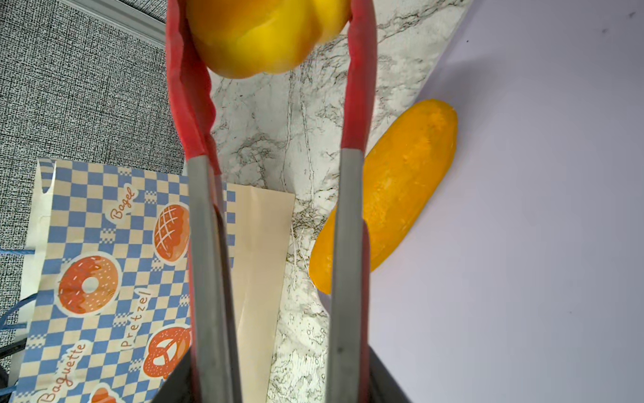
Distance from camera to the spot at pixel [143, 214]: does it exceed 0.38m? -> No.
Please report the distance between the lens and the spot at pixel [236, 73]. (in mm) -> It's roughly 101mm from the lens.
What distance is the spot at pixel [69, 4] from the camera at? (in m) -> Roughly 0.548m.
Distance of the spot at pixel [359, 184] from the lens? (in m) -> Approximately 0.077m.
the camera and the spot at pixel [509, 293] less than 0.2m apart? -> No.
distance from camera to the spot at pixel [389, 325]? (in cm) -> About 33.1cm.
